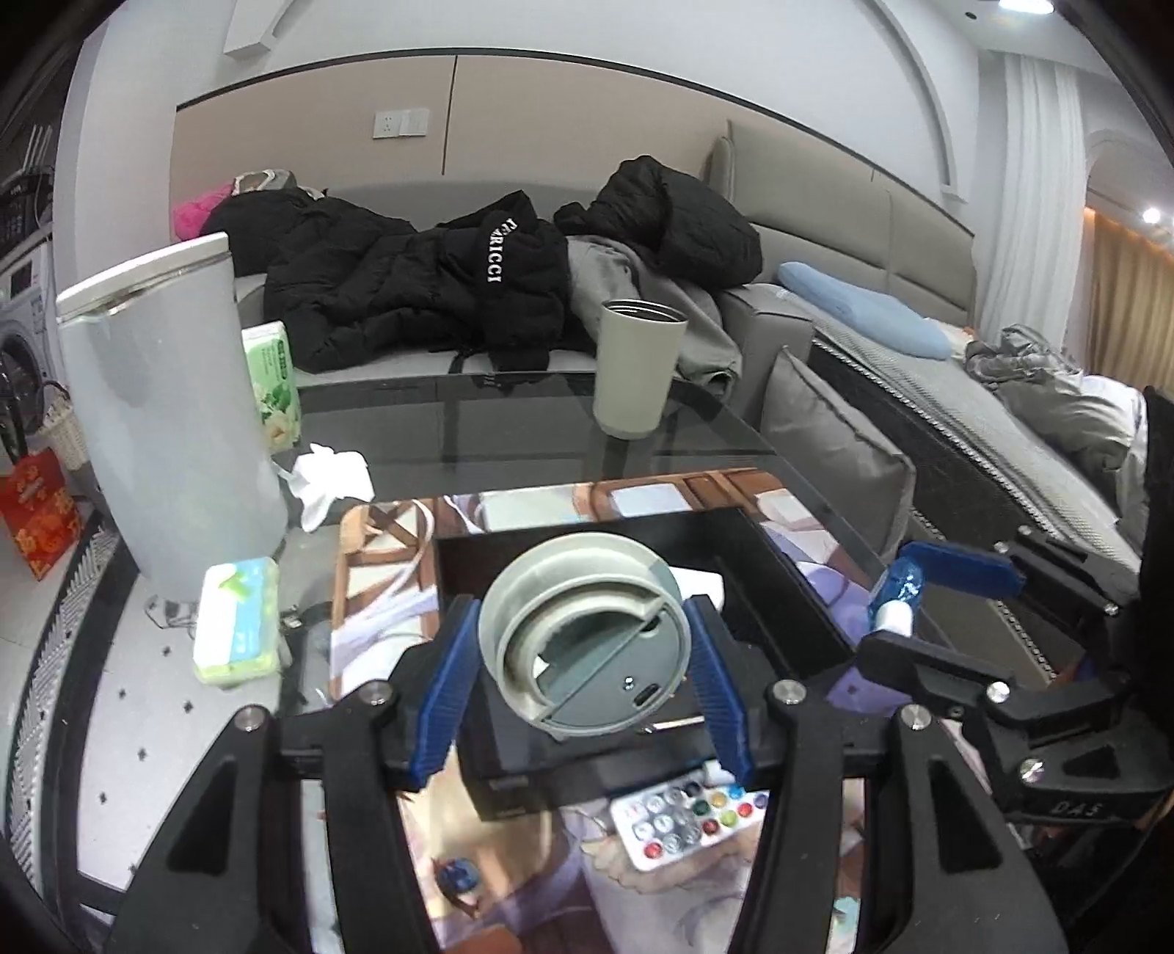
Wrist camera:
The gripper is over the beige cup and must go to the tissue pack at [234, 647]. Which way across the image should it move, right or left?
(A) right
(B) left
B
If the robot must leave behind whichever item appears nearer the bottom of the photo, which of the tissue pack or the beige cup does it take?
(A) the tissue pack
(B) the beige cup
B
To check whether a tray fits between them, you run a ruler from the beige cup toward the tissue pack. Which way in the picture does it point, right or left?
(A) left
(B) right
A
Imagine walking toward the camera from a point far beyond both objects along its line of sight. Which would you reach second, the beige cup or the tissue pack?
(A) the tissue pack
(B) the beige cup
A
